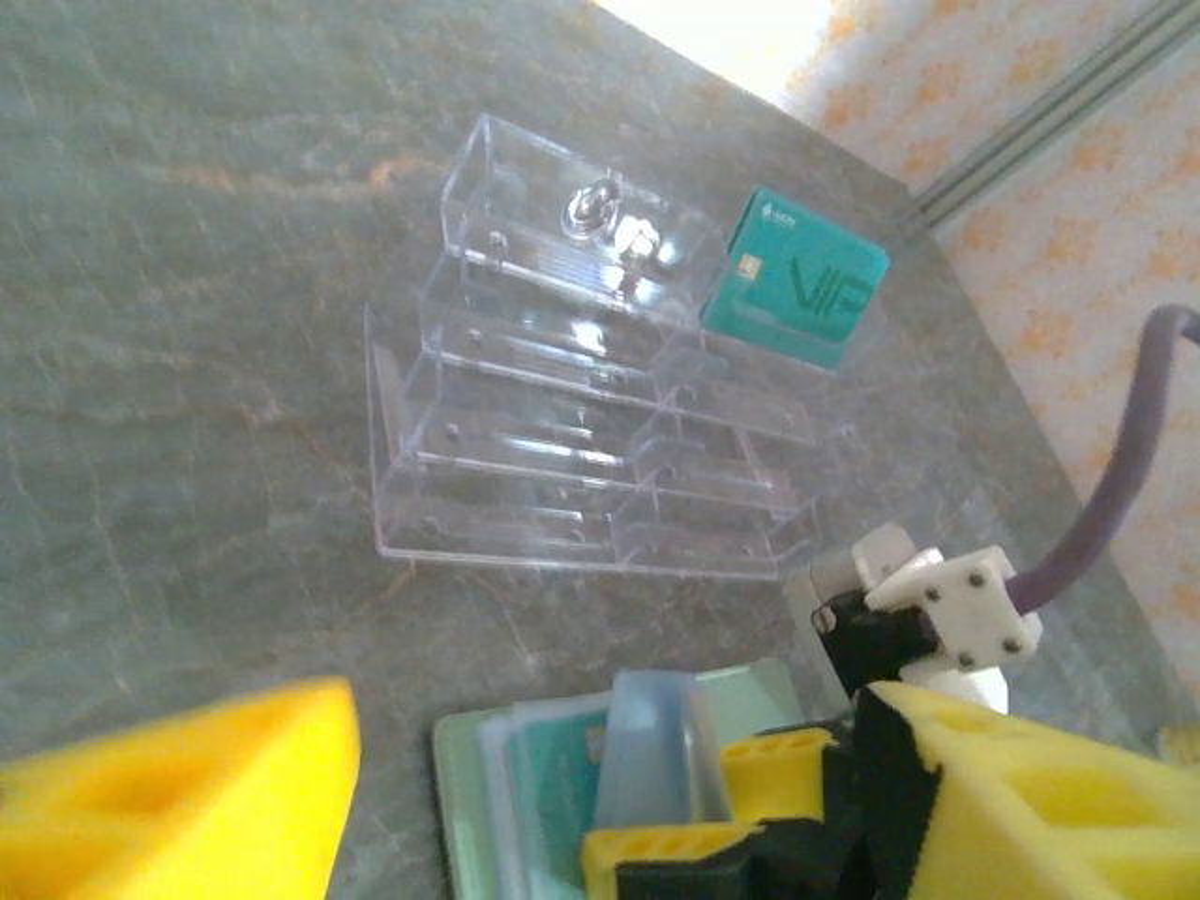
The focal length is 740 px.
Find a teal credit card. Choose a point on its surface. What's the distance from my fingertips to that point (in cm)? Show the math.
Where the fingertips would meet: at (600, 724), depth ≈ 9.4 cm
Teal credit card: at (797, 291), depth ≈ 30.5 cm
Ahead = object depth - fingertip depth = 30.5 - 9.4 = 21.1 cm
Right of the fingertips ≈ 8.4 cm
Down from the fingertips ≈ -10.1 cm
Distance = √(ahead² + right² + down²) = √(21.1² + 8.4² + (-10.1)²) = 24.9 cm
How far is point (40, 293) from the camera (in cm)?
21.6
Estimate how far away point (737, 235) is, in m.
0.278
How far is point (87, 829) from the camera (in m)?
0.062
